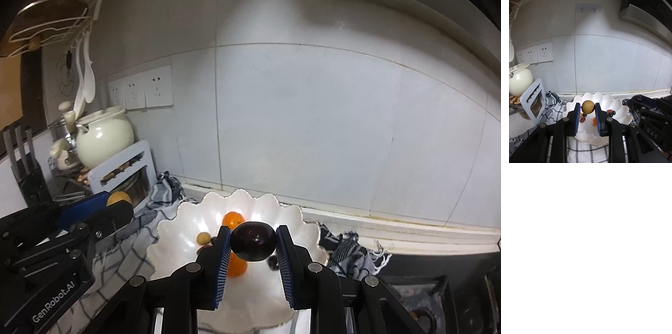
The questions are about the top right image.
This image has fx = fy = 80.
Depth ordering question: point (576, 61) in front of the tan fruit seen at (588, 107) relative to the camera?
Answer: no
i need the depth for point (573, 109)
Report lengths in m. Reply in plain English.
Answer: From the lens, point (573, 109) is about 0.325 m away.
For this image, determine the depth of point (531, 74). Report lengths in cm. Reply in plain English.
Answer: Seen from the camera, point (531, 74) lies at a depth of 28.4 cm.
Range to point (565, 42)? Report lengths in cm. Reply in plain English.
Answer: Point (565, 42) is at a depth of 30.1 cm.
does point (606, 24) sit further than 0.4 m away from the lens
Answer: no
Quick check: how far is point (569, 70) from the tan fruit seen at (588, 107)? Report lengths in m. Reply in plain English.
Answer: The segment joining point (569, 70) and the tan fruit seen at (588, 107) has a length of 0.284 m.
